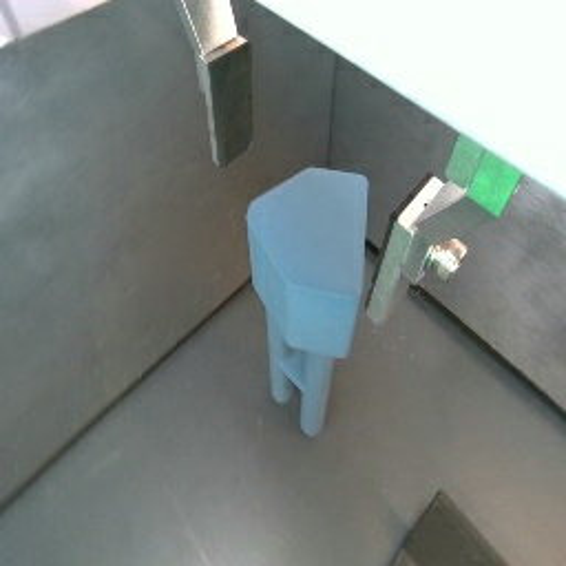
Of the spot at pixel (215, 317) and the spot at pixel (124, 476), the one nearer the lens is the spot at pixel (124, 476).
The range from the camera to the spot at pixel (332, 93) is 15 in.
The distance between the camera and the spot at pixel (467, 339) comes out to 12 in.
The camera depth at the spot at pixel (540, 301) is 11 in.
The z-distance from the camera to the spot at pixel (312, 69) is 14 in.
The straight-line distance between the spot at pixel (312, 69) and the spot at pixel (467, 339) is 10 in.
